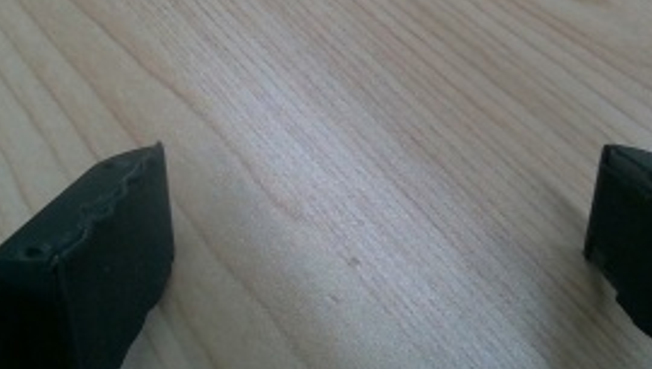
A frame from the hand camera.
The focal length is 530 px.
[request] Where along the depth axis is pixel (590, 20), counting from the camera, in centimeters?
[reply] 12.4 cm from the camera.
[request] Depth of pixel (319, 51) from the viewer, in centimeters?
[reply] That's 12.2 cm.
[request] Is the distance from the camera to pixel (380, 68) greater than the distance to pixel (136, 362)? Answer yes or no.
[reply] yes
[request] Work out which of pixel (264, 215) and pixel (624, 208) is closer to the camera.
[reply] Pixel (624, 208), I think.
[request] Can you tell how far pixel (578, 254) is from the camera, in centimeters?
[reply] About 10.1 cm.
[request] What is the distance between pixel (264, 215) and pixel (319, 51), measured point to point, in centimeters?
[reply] Around 4.2 cm.
